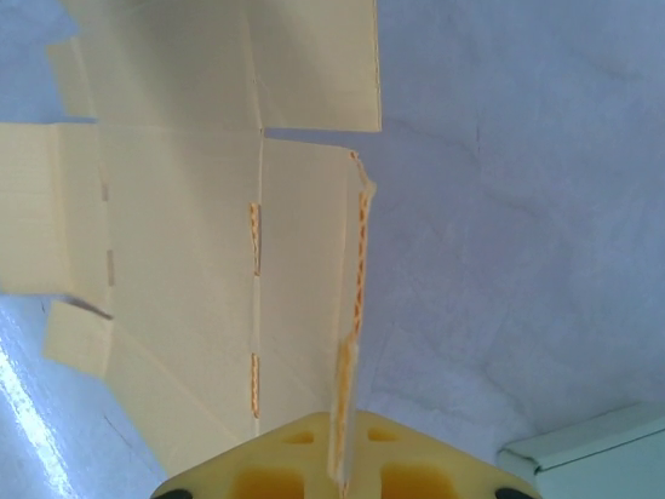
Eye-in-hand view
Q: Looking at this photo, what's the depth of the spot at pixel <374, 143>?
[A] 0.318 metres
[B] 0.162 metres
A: [A] 0.318 metres
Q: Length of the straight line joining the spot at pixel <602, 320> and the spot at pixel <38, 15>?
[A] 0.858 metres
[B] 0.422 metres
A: [B] 0.422 metres
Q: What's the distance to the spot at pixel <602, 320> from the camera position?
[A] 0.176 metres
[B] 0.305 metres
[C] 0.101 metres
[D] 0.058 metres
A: [B] 0.305 metres
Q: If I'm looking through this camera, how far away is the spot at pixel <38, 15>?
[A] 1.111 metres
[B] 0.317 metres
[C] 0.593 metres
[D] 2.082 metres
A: [B] 0.317 metres
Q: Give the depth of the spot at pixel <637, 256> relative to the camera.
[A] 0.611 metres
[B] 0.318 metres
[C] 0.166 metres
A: [B] 0.318 metres
